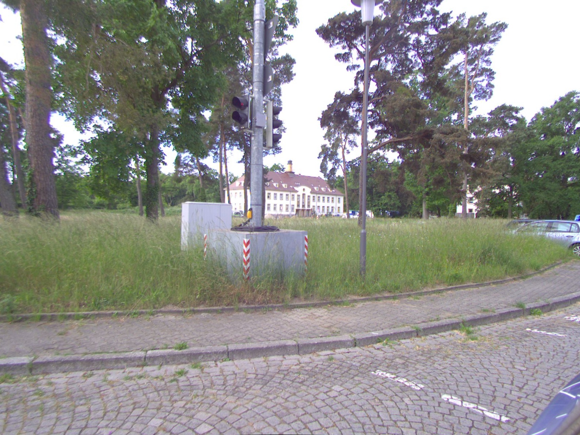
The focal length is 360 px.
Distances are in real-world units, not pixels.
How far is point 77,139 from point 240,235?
488 inches

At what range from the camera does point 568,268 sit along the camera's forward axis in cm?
1030

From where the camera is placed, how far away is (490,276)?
8.20 m

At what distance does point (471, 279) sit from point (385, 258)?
1.88 meters

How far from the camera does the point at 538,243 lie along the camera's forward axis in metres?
11.5

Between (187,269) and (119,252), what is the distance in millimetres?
1328

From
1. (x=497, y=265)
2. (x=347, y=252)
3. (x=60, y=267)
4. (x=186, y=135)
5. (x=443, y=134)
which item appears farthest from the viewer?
(x=186, y=135)

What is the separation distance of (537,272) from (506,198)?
256 feet

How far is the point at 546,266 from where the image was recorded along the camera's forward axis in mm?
10152

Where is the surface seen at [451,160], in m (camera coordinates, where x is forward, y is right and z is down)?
(19.01, 8.46, -2.87)

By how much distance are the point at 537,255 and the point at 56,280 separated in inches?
471

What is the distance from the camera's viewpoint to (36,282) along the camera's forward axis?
5.31 metres

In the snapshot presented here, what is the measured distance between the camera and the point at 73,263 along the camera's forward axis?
18.5 feet

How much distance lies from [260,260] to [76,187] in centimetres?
1519

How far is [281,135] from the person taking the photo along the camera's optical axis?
22.4 feet

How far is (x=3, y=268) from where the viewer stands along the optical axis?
520 centimetres

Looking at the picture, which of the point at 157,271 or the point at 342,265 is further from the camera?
the point at 342,265

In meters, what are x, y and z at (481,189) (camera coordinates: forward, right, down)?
(61.06, 32.05, -4.48)

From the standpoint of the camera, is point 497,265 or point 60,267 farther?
point 497,265

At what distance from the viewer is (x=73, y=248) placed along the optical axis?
663cm

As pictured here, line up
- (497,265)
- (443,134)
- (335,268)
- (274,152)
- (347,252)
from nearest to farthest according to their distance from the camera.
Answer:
(335,268)
(347,252)
(497,265)
(443,134)
(274,152)

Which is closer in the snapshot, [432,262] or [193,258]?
[193,258]

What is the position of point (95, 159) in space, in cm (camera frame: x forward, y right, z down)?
(1637, -899, -257)
